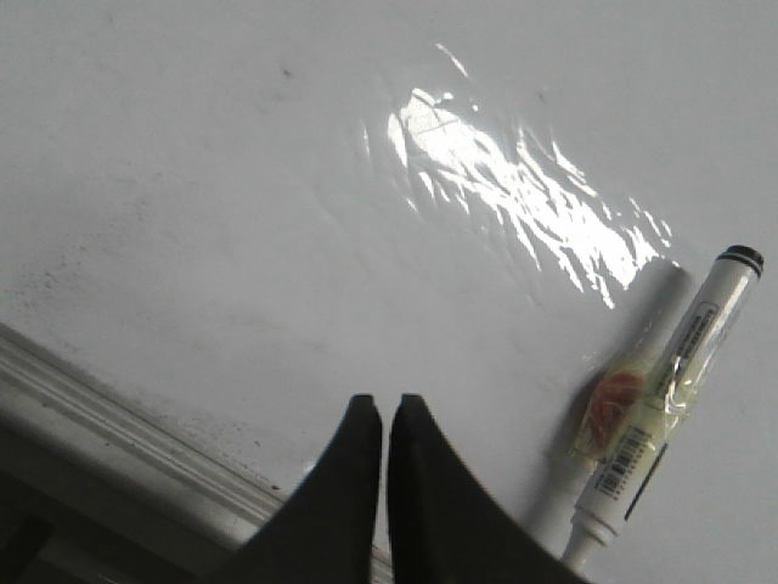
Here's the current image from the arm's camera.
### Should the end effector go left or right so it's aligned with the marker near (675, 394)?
right

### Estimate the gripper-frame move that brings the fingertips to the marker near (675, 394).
right by 3.7 in / down by 1.4 in / forward by 2.7 in

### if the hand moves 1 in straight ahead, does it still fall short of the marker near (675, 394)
yes

